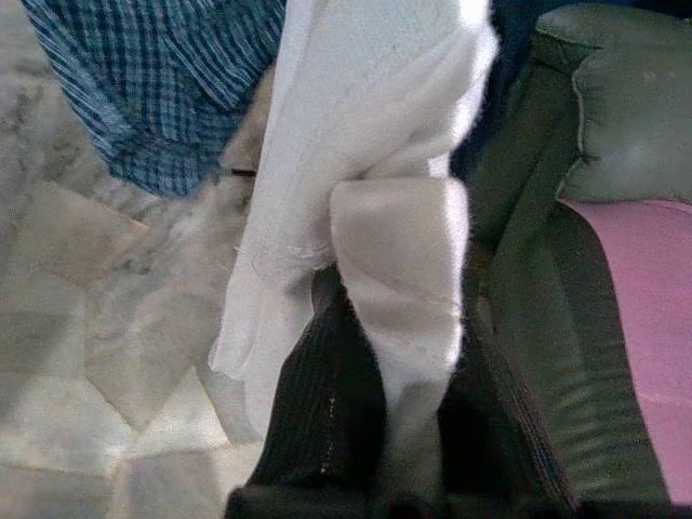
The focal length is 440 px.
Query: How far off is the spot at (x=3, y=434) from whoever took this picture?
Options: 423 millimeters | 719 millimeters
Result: 719 millimeters
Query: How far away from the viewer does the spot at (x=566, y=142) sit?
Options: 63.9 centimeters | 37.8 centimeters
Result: 63.9 centimeters
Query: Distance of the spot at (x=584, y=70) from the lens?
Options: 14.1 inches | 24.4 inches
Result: 24.4 inches
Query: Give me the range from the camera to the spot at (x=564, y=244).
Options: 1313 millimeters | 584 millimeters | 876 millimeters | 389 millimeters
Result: 584 millimeters
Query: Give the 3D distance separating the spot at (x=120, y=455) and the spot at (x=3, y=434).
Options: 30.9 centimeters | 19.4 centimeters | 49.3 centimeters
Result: 19.4 centimeters
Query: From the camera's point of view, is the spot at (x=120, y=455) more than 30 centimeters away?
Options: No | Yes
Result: Yes
